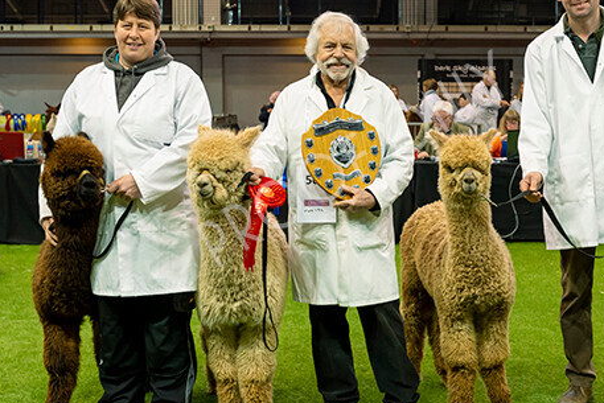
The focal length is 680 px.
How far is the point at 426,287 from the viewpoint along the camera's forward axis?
3.15m

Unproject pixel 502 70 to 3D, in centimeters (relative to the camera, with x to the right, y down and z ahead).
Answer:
(494, -321, 1620)

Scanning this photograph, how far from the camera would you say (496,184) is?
23.6ft

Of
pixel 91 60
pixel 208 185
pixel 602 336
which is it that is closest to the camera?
pixel 208 185

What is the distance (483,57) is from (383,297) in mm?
14679

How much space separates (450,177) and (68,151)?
60.8 inches

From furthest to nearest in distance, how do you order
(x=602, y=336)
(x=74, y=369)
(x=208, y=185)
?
(x=602, y=336)
(x=74, y=369)
(x=208, y=185)

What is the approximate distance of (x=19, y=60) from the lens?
17380 millimetres

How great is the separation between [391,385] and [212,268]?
0.88 metres

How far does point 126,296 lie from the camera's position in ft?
9.36

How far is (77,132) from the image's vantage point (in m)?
2.95

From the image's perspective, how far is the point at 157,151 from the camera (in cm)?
280

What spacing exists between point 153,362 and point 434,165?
4.86 metres

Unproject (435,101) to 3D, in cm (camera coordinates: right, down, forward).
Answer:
(226, -170, 1127)

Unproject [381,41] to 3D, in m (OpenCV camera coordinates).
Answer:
(1.95, -3.93, 16.40)

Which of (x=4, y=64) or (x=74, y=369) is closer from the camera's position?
(x=74, y=369)

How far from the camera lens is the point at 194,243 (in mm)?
2906

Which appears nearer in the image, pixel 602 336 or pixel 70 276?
pixel 70 276

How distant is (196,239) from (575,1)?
188cm

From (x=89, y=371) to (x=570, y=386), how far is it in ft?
8.01

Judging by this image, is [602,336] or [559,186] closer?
[559,186]

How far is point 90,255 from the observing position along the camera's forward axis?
2.91 m

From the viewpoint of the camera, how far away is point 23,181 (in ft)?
24.7
